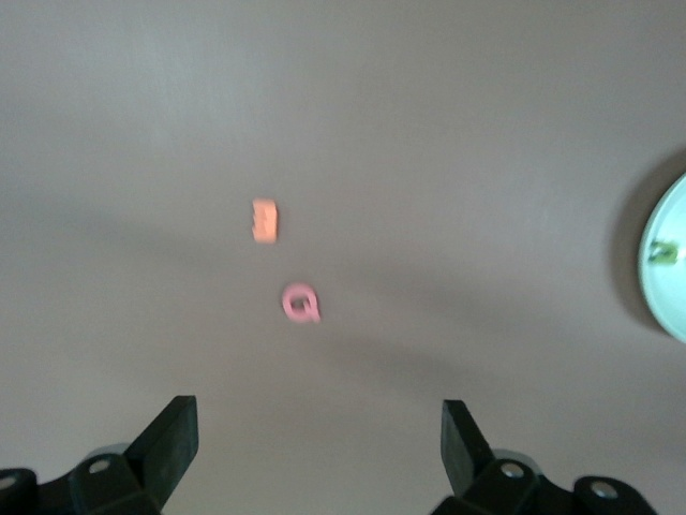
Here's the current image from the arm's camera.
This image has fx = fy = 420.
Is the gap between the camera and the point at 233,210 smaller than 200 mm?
no
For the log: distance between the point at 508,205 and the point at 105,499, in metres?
0.374 m
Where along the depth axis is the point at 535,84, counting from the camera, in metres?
0.365 m
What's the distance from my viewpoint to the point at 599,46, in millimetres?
361 mm
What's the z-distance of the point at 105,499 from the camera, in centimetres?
9.4 cm
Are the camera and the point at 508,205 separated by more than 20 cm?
yes
